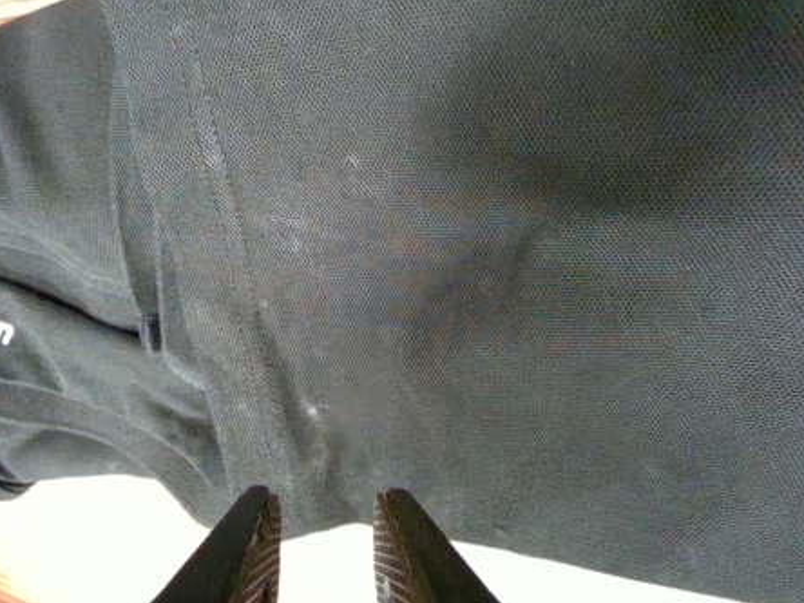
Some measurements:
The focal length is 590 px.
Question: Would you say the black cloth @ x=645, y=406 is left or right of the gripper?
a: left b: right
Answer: b: right

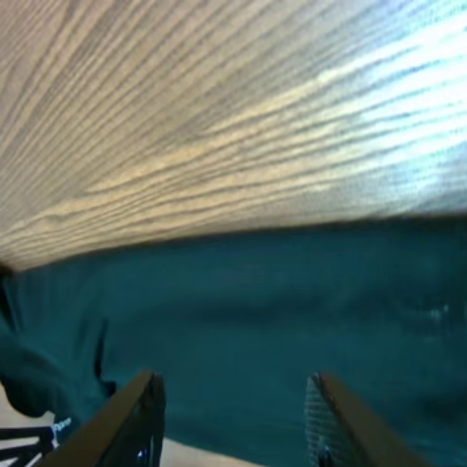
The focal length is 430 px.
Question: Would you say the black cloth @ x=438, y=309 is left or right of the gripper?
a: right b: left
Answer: a: right

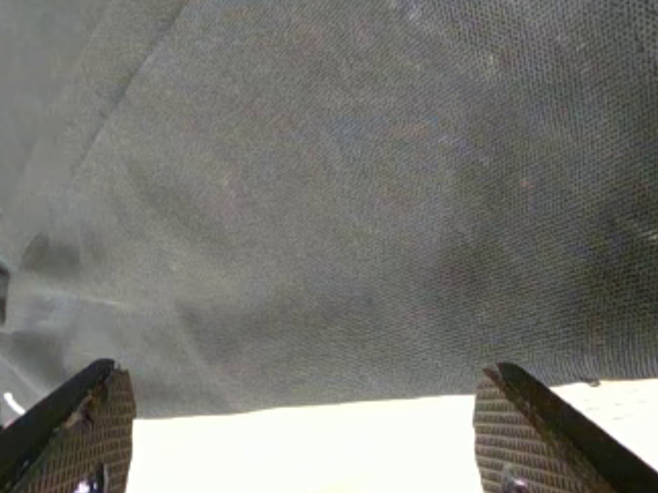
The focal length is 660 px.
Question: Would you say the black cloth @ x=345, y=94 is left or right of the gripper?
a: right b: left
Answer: a: right

